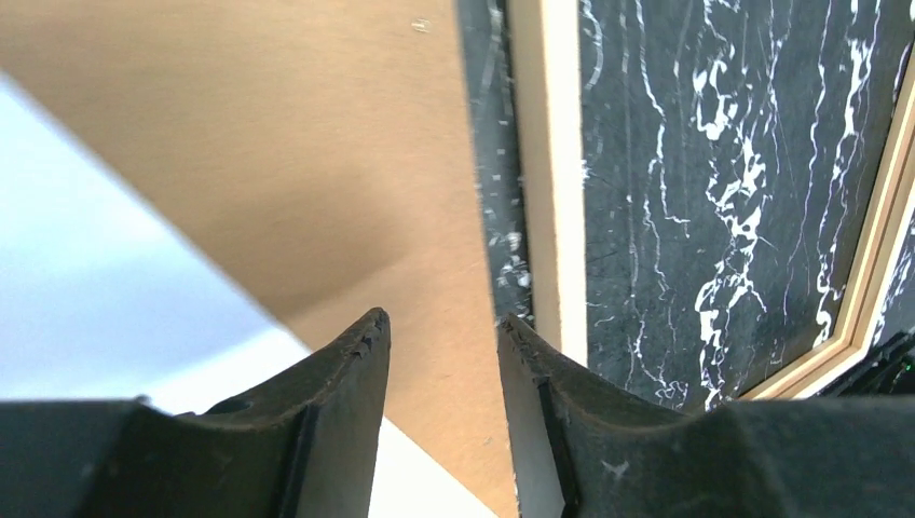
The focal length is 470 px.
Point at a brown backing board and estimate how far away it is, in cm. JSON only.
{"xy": [271, 112], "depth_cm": 14.3}
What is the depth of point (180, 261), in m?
0.145
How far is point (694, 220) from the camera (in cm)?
26.3
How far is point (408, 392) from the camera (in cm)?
20.6
